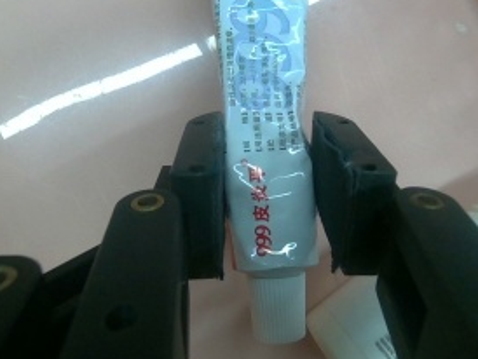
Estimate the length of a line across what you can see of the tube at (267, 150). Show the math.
Physical span ~ 1.9 cm
Endpoints: (227, 152), (305, 149)
Span in pixels = sqrt((305 - 227)**2 + (152 - 149)**2) = 78 px
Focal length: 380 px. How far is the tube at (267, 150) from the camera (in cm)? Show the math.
Depth = focal length * physical span / span in pixels = 380 * 1.9 / 78 = 9.3 cm
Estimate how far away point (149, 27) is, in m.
0.13
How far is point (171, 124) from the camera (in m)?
0.12
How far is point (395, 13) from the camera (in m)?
0.13
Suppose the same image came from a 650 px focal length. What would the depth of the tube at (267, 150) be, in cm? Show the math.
Depth = focal length * physical span / span in pixels = 650 * 1.9 / 78 = 15.8 cm
